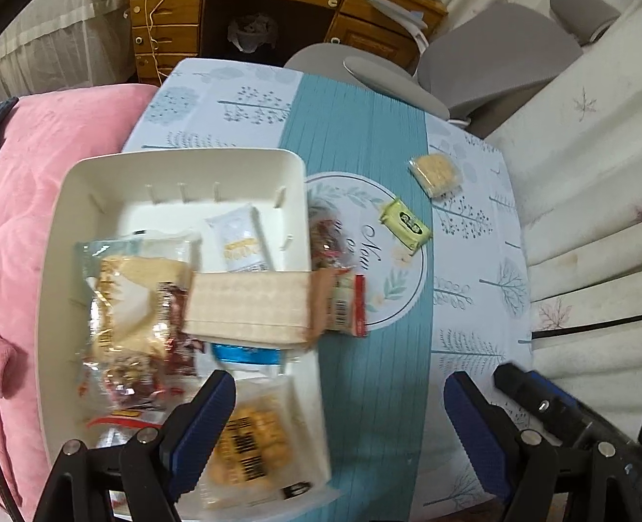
What's the z-distance of the beige cracker pack located at (248, 304) from the camera?
A: 41 cm B: 22 cm
-> B
Of the tablecloth located at (377, 379) and point (126, 433), is the latter farther from the camera?
A: Yes B: No
-> B
closest to cam between the grey chair located at (483, 65) and the red-edged pack located at (345, 301)?
A: the red-edged pack B: the grey chair
-> A
Please tell me whether the green pack located at (404, 222) or the white bin located at (178, 170) is farther from the camera.
A: the white bin B: the green pack
-> B
is the yellow pack located at (435, 173) closer than 30 cm to the camera
A: No B: Yes
-> A
From where this photo was taken, how far away is point (178, 170)?
A: 51 cm B: 26 cm C: 196 cm D: 100 cm
-> B
Please identify which of point (433, 225) and point (372, 354) is nearest the camera.
A: point (372, 354) B: point (433, 225)
-> A
How far does the white bin located at (178, 170) sit from the green pack located at (404, 222)?
A: 6 cm B: 13 cm C: 27 cm
-> C
